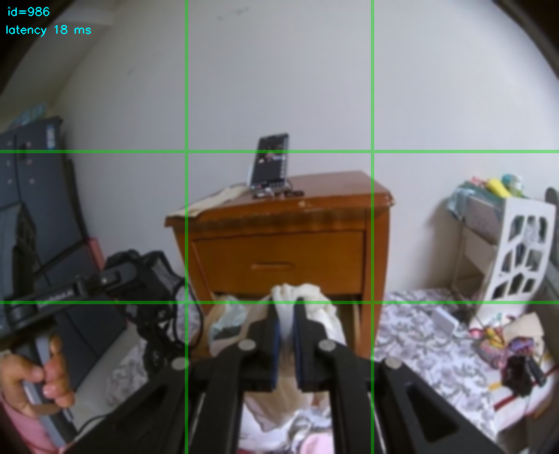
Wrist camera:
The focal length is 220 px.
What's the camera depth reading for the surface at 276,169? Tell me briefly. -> Roughly 420 mm from the viewpoint.
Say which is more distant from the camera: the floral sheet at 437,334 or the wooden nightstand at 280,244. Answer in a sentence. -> The farther one is the floral sheet.
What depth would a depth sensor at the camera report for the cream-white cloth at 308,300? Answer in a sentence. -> I'd estimate 117 mm.
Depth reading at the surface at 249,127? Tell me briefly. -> Roughly 676 mm.
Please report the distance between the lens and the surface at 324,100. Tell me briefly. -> About 582 mm.
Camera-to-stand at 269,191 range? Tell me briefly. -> Looks like 407 mm.
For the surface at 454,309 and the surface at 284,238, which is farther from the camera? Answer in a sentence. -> The farther one is the surface at 454,309.
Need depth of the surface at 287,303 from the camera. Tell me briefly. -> Depth: 116 mm.
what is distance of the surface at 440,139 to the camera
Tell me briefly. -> About 532 mm from the camera.
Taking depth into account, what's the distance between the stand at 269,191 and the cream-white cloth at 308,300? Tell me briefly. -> roughly 323 mm
